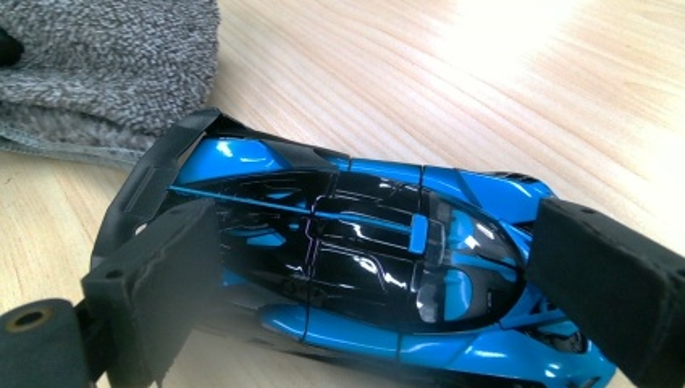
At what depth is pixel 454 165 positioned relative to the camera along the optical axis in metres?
0.15

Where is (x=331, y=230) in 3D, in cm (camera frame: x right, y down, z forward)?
(-0.3, 1.0, 9.6)

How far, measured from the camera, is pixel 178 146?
115 mm

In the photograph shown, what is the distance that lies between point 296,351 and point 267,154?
0.06 meters

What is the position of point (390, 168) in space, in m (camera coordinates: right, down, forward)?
(0.015, -0.008, 0.114)

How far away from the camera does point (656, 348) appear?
2.20 inches

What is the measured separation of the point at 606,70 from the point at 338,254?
0.572 feet

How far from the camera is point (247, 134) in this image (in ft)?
0.39

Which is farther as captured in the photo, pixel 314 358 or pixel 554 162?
pixel 554 162

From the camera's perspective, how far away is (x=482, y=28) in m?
0.20

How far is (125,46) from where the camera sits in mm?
133

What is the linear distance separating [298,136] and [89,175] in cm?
9.3

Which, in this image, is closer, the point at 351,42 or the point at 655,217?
the point at 655,217

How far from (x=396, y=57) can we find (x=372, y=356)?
15.1cm

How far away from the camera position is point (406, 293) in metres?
0.09

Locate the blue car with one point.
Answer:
(364,259)

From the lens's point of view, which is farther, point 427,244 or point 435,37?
point 435,37

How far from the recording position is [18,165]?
6.21 inches
